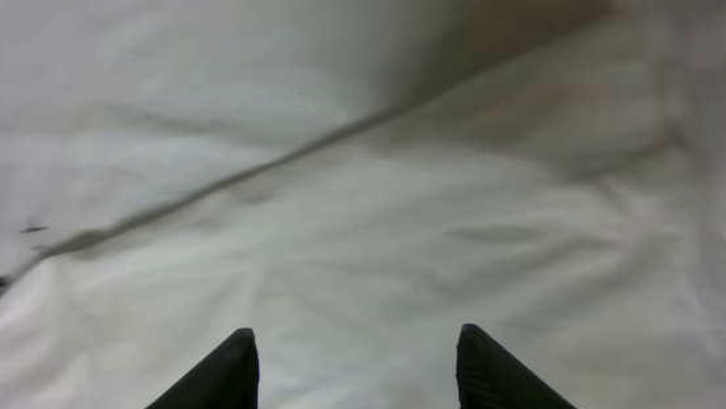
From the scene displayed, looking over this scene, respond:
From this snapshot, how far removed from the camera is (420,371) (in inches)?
7.45

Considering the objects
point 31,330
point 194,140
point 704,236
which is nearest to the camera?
point 704,236

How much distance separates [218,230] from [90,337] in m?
0.108

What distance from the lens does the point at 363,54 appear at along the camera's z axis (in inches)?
6.65

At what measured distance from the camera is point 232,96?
0.185 metres

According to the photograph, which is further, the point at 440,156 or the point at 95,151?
the point at 95,151

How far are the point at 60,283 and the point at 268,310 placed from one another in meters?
0.126

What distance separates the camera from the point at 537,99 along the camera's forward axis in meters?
0.162

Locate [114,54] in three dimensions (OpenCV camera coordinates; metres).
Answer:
(-0.116, -0.070, 0.195)

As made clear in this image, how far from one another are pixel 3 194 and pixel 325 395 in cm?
20.8

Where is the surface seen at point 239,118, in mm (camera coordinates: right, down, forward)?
(-54, -38, 186)

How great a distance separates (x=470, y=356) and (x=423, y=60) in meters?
0.118

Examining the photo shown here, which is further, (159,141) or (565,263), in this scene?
(159,141)

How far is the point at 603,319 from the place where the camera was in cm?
17.3

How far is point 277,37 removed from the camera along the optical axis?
0.572 ft

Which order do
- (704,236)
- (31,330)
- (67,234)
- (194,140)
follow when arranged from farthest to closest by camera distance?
(31,330)
(67,234)
(194,140)
(704,236)

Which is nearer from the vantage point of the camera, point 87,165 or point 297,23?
point 297,23

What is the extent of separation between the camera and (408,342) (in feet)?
0.616

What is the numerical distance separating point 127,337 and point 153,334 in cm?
1.7

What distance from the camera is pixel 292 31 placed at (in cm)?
17.2

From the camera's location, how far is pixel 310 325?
7.76 inches

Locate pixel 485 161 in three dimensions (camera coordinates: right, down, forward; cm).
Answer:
(4.8, -1.7, 17.0)

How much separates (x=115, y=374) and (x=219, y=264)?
0.328 ft
